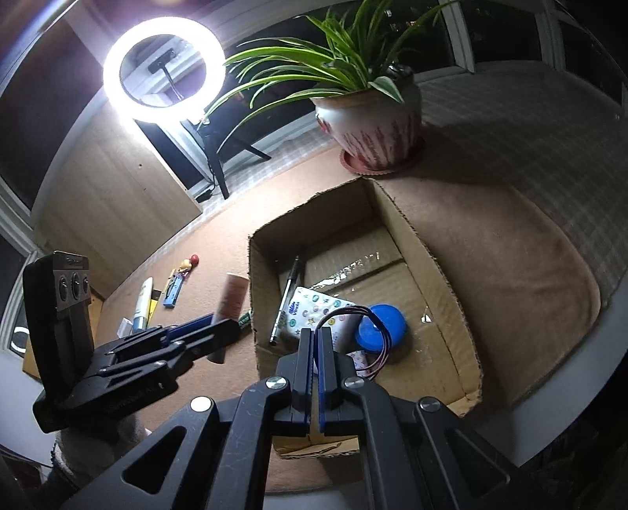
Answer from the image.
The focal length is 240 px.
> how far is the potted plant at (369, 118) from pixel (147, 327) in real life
Best guess: 21.8 in.
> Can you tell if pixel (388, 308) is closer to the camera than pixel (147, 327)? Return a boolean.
True
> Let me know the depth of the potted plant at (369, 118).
The potted plant at (369, 118) sits about 9.9 in away.
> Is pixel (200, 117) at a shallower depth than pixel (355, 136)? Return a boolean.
False
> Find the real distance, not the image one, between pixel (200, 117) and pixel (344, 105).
That's roughly 13.7 in.
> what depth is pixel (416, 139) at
It's roughly 12.0 in from the lens.
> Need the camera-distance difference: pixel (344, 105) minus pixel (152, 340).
Pixel (344, 105) is farther by 3.3 in.
